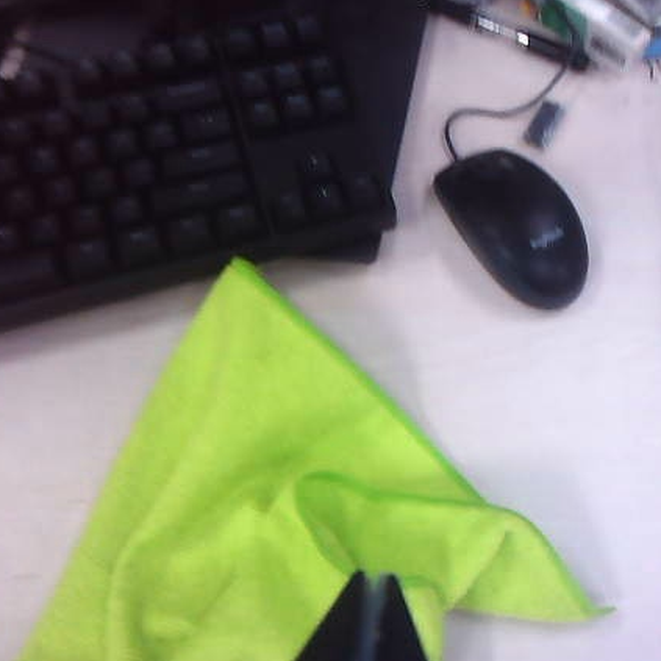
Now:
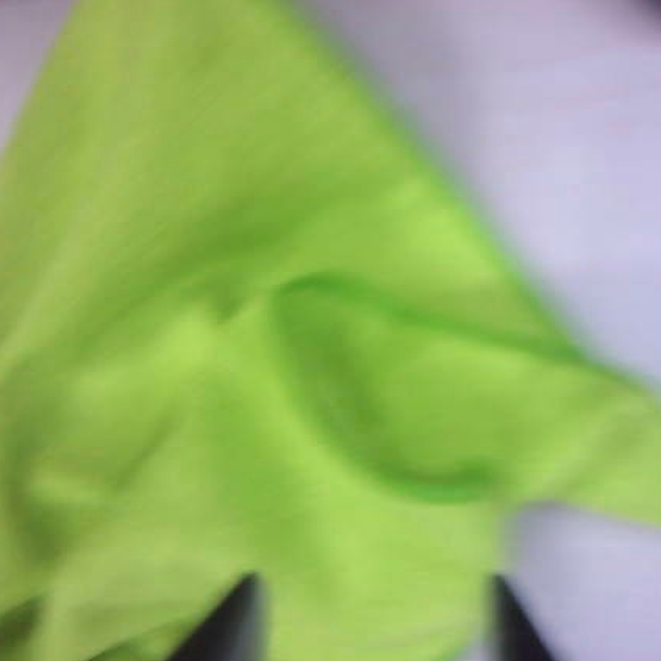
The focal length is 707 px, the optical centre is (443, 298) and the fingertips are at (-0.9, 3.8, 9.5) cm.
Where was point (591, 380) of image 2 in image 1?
[486, 513]
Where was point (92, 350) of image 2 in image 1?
[187, 535]
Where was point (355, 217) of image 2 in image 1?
[345, 436]
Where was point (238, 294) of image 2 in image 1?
[274, 492]
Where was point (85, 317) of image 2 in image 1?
[185, 512]
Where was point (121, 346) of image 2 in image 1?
[204, 530]
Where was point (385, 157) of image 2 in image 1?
[362, 398]
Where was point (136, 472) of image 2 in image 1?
[213, 606]
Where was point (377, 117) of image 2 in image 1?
[357, 376]
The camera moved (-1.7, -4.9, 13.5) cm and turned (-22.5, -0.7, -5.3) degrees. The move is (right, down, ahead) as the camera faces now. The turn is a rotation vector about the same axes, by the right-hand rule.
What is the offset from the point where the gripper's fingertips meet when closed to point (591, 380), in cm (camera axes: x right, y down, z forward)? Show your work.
Same point in image 1: (486, 513)
Lens distortion: small
Without the rotation = (486, 513) rotated by (22.5, 0.7, 5.3) degrees = (486, 233)
Shift in y = 233 − 380 = -147 px
Pixels from centre = 233 − 298 = -65 px
Depth = (focal length × move down − pixels from centre × move ahead) / shift = (707 × (-4.9) − (-65) × 13.5) / (-147) = (-3464.3 − (-877.5)) / (-147) = -2586.8 / (-147) = 17.6 cm
Right of the camera = (x − centre x) × depth / focal length = (591 − 443) × 17.6 / 707 = 3.7 cm
Down from the camera = (y − centre y) × depth / focal length = (380 − 298) × 17.6 / 707 = 2.0 cm
Offset = (right, down, depth) − fingertips = (3.7, 2.0, 17.6) − (-0.9, 3.8, 9.5) = (4.6, -1.8, 8.1) cm
Between the fingers? no
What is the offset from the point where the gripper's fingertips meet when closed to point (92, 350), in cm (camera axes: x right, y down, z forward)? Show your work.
Same point in image 1: (187, 535)
Lens distortion: small
Without the rotation = (187, 535) rotated by (22.5, 0.7, 5.3) degrees = (201, 226)
Shift in y = 226 − 350 = -124 px
Pixels from centre = 226 − 298 = -72 px
Depth = (focal length × move down − pixels from centre × move ahead) / shift = (707 × (-4.9) − (-72) × 13.5) / (-124) = (-3464.3 − (-972)) / (-124) = -2492.3 / (-124) = 20.1 cm
Right of the camera = (x − centre x) × depth / focal length = (92 − 443) × 20.1 / 707 = -10.0 cm
Down from the camera = (y − centre y) × depth / focal length = (350 − 298) × 20.1 / 707 = 1.5 cm
Offset = (right, down, depth) − fingertips = (-10.0, 1.5, 20.1) − (-0.9, 3.8, 9.5) = (-9.1, -2.3, 10.6) cm
Between the fingers? no
